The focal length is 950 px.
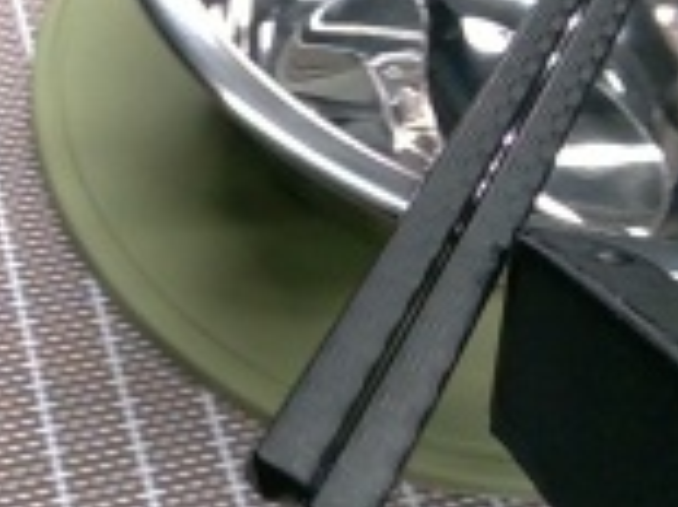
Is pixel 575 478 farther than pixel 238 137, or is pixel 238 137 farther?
pixel 238 137

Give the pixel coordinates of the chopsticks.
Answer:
(487, 124)

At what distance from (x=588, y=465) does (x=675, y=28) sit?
0.432 ft

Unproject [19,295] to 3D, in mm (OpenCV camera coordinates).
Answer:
(-53, 7, 153)

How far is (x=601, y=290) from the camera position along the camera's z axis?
0.087 meters

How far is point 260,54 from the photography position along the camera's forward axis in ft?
0.597

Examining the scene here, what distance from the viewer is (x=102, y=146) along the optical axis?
166 millimetres

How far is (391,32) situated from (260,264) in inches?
2.42

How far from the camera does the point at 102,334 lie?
153 mm

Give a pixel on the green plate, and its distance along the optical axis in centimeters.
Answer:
(185, 238), 15.9 centimeters

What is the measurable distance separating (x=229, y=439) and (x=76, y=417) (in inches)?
0.95

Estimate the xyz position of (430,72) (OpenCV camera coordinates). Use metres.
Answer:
(0.016, -0.033, 0.178)

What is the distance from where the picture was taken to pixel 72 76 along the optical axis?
174mm

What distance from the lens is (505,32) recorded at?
0.207 meters

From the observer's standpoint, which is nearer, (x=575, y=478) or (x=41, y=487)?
(x=575, y=478)

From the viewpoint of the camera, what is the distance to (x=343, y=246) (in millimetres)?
165

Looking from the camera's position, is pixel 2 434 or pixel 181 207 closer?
pixel 2 434

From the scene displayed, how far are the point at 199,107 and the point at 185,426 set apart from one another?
0.200 ft

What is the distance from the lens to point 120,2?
18.7 cm
